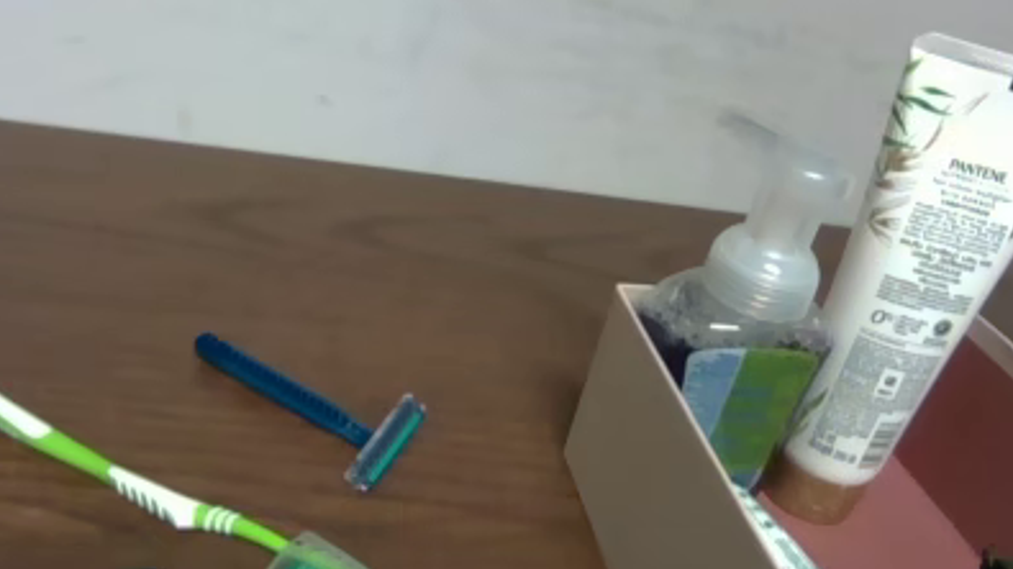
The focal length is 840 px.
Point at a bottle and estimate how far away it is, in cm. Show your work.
Location: (732, 313)
Endpoints: (680, 273), (830, 340)
Apparent size = sqrt((830 - 680)**2 + (340 - 273)**2) = 164 px
Real size ~ 6.5 cm
Distance = focal length * real size / apparent size = 840 * 6.5 / 164 = 33.3 cm
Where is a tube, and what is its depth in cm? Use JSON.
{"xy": [998, 116], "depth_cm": 30.0}
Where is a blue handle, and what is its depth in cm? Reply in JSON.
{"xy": [219, 352], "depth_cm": 37.5}
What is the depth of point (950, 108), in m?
0.302
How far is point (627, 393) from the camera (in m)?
0.319
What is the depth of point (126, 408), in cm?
34.6
